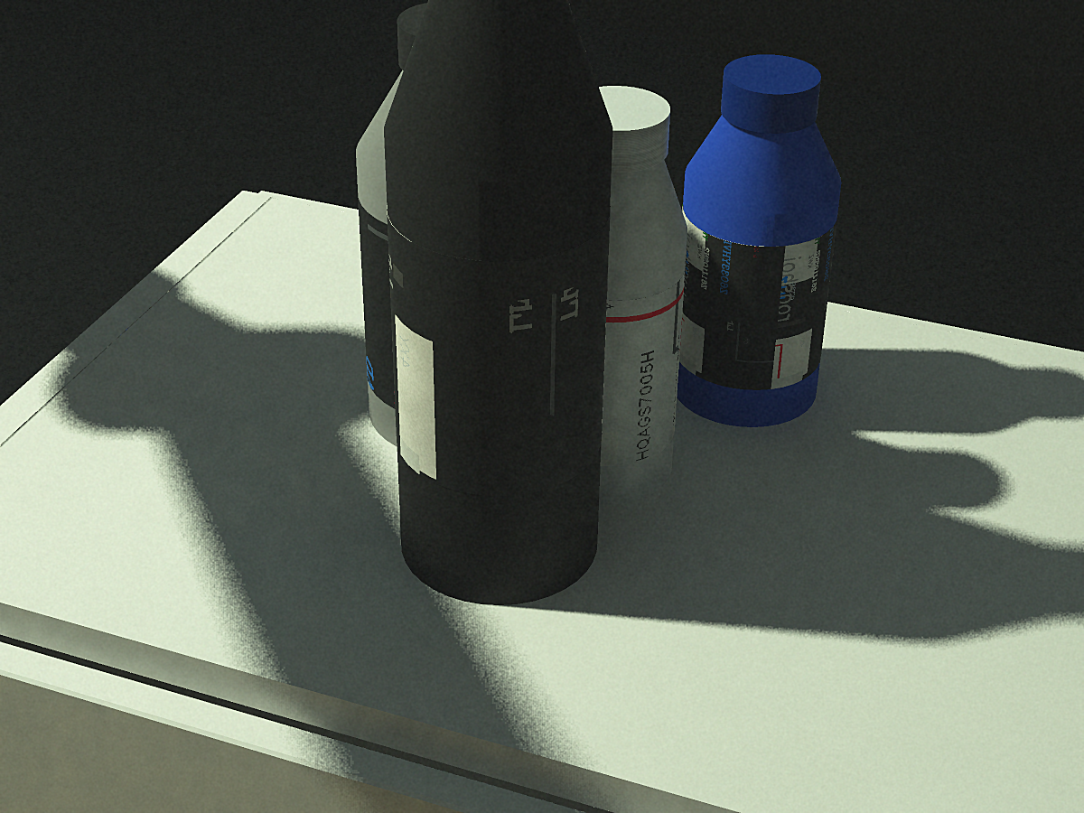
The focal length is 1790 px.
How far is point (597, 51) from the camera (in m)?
3.635
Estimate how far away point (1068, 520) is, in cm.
55.7
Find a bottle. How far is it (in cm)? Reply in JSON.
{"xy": [758, 248], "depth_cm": 55.9}
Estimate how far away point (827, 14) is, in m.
3.453
